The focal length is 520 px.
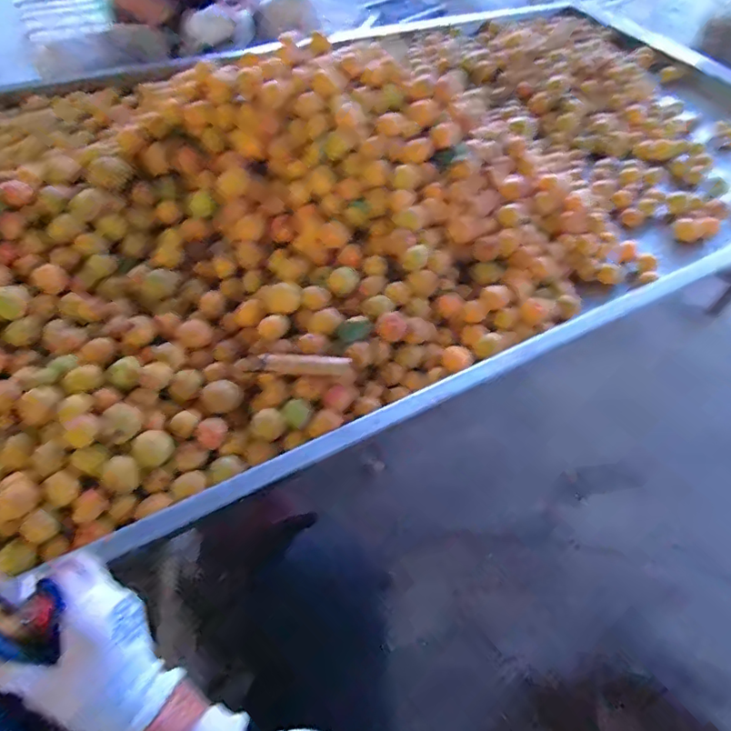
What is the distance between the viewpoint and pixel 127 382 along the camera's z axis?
0.597 m

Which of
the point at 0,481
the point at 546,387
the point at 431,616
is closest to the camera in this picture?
the point at 0,481

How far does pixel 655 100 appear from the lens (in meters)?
1.223

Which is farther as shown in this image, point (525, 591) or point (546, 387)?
point (546, 387)

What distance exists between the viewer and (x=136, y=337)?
0.652 m

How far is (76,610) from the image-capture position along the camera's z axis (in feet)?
1.186

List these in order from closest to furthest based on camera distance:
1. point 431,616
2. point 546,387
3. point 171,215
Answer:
1. point 171,215
2. point 431,616
3. point 546,387

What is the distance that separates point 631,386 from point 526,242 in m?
0.699

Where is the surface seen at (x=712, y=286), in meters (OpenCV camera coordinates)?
(0.905, -0.205, 1.364)

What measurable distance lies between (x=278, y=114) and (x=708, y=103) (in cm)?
116.7

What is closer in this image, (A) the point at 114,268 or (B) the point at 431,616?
(A) the point at 114,268

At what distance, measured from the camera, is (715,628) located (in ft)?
3.160

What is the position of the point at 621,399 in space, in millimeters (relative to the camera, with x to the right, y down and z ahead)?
(616, 82, 1258)

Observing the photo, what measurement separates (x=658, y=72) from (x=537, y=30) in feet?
1.094

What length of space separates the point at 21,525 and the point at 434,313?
557mm

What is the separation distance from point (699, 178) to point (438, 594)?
0.997 meters

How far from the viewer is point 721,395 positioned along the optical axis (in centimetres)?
131.3

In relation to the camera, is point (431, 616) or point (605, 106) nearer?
point (431, 616)

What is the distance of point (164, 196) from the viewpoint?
77.8 centimetres

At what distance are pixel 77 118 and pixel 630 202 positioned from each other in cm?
108.3

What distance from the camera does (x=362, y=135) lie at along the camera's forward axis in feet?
2.521

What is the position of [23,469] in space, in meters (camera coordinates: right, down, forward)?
(-0.362, 0.110, 0.554)

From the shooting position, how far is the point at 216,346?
67.1cm
